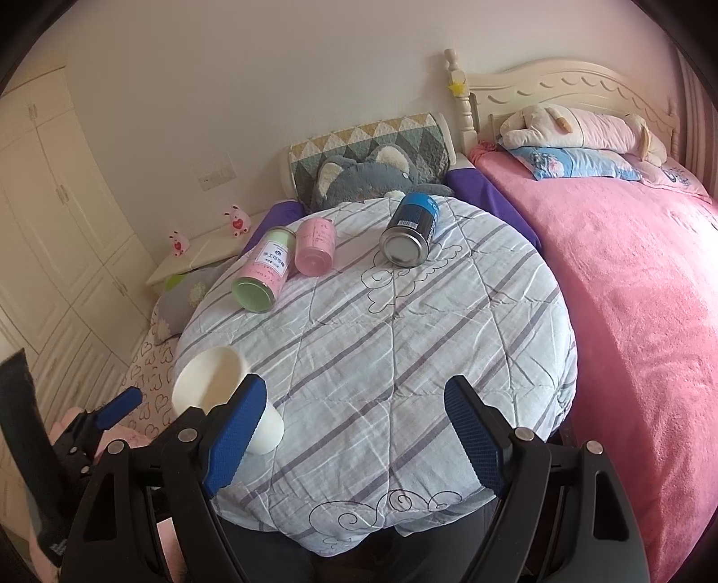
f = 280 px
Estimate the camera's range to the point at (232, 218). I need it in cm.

126.2

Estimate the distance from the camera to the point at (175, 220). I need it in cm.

149.6

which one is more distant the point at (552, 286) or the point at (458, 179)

point at (458, 179)

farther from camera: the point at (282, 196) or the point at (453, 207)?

point at (282, 196)

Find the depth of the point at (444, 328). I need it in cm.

27.1

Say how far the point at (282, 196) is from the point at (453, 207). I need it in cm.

115.7

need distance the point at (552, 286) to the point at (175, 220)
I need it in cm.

195.6

